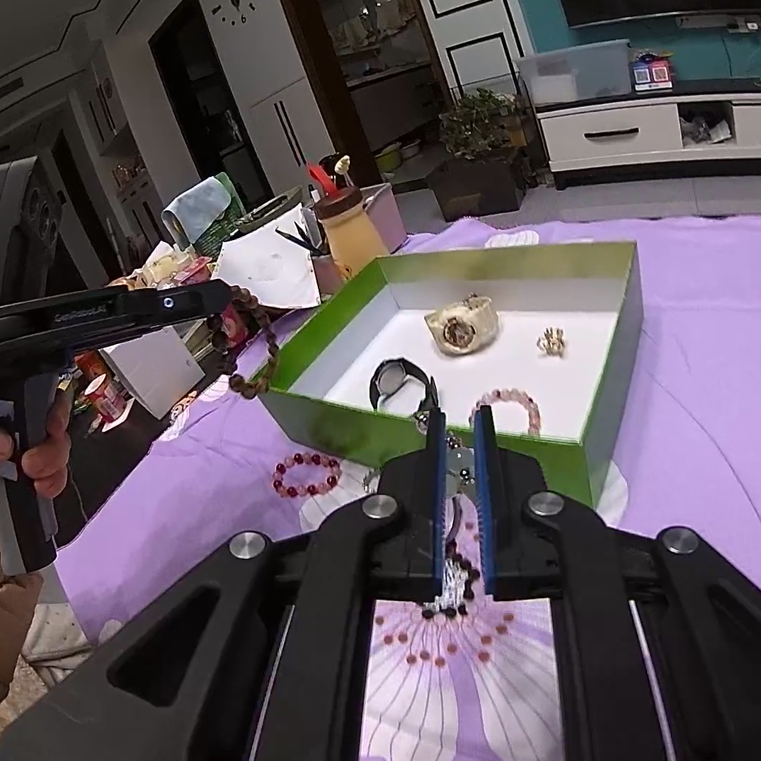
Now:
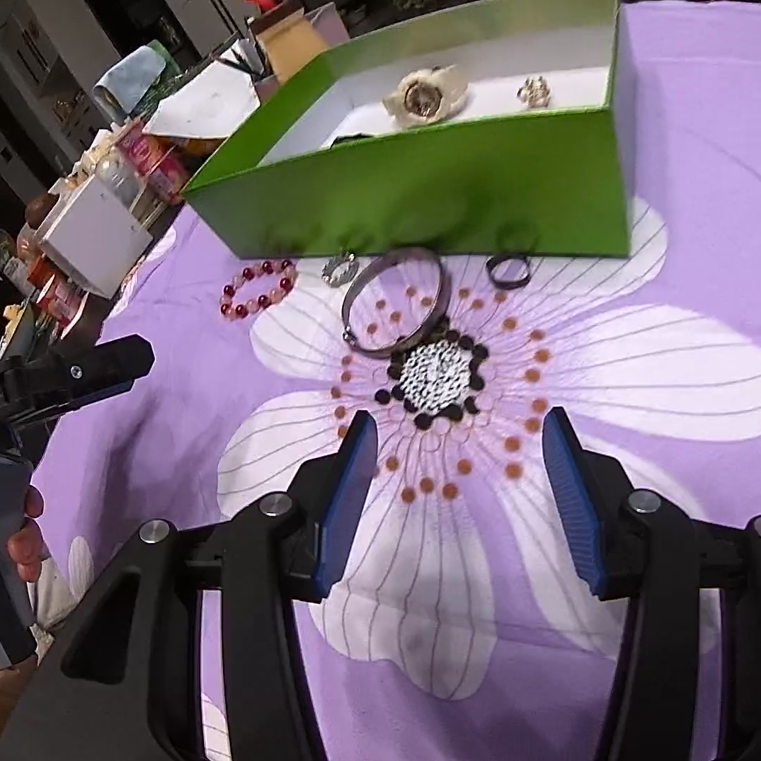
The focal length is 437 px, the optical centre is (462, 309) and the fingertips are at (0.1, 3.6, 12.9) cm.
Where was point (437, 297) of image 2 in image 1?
[450, 527]
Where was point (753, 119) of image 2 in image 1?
[729, 378]
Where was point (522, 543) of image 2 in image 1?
[483, 701]
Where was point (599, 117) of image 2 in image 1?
[575, 448]
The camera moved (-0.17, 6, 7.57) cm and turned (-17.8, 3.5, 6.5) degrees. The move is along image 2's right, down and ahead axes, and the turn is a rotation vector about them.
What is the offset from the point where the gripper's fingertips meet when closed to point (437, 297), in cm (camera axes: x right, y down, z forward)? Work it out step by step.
Match in image 1: (450, 527)
Lens distortion: too large to triangulate
Depth by eye ≈ 19.9 cm
Right of the camera = (x − centre x) × depth ÷ focal length = (437 − 462) × 19.9 ÷ 437 = -1.1 cm
Down from the camera = (y − centre y) × depth ÷ focal length = (297 − 309) × 19.9 ÷ 437 = -0.5 cm
Offset = (right, down, depth) − fingertips = (-1.1, -0.5, 19.9) − (0.1, 3.6, 12.9) = (-1.2, -4.1, 7.0) cm
If I closed now, would that point be between the fingertips? no
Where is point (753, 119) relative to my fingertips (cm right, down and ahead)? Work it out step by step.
Match in image 1: (729, 378)
Lens distortion: too large to triangulate
Depth by eye ≈ 20.6 cm
Right of the camera ≈ 18.0 cm
Down from the camera ≈ -11.7 cm
Offset = (right, down, depth) − fingertips = (18.0, -11.7, 20.6) − (0.1, 3.6, 12.9) = (17.9, -15.3, 7.7) cm
If I closed now, would that point be between the fingertips? no
